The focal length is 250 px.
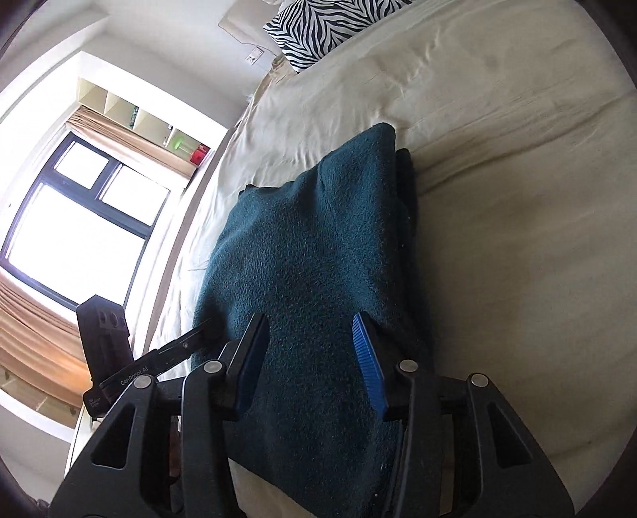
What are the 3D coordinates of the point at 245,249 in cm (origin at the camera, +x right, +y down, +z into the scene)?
(-6.3, -0.6, 22.2)

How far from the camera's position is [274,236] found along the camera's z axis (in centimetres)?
19.8

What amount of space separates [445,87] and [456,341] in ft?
0.782

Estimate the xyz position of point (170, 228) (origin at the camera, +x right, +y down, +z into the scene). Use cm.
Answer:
(-125.1, -24.3, 189.3)

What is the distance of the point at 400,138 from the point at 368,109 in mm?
102

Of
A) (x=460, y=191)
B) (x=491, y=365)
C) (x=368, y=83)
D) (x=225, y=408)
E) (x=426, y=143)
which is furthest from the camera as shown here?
(x=368, y=83)

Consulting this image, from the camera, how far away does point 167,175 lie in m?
2.167

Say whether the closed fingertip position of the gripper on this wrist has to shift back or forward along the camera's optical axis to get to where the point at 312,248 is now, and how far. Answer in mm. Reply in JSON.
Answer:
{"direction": "forward", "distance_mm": 34}

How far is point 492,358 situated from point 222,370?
12.1cm

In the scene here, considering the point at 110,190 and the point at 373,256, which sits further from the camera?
the point at 110,190

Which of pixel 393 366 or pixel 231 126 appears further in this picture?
pixel 231 126

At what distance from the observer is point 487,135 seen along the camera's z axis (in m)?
0.132

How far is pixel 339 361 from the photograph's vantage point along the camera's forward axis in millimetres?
119

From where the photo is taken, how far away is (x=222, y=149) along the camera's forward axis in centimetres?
175.2

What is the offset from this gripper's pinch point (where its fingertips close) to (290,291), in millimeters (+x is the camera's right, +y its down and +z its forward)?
(-16, -13, 30)

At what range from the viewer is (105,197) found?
5.973ft

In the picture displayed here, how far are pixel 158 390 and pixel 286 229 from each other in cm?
14.8

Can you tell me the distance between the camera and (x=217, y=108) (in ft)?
6.073

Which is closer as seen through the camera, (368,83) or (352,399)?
(352,399)

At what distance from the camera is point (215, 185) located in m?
0.703

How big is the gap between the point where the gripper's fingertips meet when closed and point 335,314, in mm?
12

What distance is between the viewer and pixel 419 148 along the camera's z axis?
17.9cm

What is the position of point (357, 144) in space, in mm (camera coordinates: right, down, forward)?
(33, -84, 169)

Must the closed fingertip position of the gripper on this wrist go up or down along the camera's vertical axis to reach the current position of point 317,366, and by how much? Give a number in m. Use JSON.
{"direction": "down", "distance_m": 0.024}

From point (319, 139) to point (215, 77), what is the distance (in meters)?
2.271

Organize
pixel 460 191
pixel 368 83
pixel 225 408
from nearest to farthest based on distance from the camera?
pixel 225 408 → pixel 460 191 → pixel 368 83

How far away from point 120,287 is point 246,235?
2.413m
